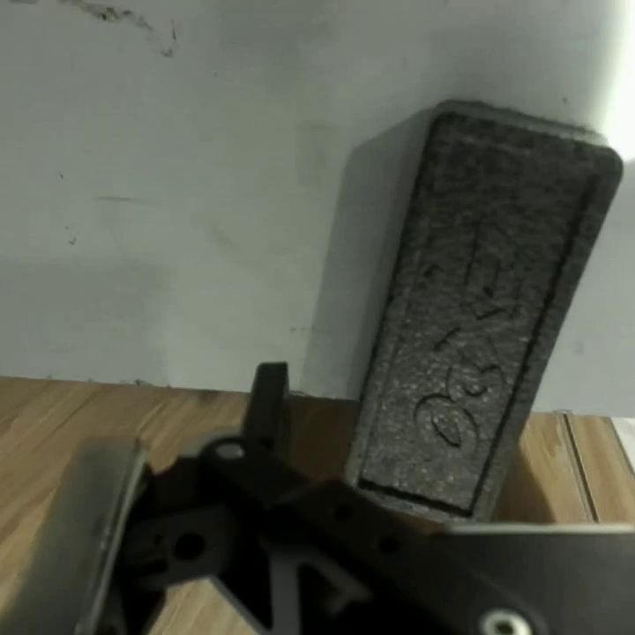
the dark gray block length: 12.4 centimeters
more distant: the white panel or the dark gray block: the white panel
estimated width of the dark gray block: 4.9 centimeters
